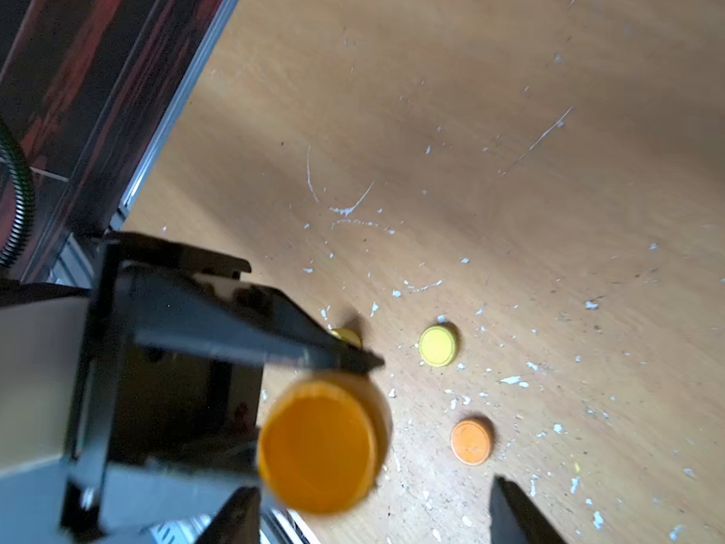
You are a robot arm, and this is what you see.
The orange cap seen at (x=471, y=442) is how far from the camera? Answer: 32.0 cm
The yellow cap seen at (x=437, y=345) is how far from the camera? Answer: 34.2 cm
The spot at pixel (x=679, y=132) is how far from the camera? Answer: 29.0 cm
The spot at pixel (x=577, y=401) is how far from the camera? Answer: 29.7 cm
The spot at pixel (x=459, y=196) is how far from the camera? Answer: 36.0 cm
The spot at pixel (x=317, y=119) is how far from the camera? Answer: 44.8 cm
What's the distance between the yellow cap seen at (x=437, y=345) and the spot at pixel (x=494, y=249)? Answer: 9.1 cm
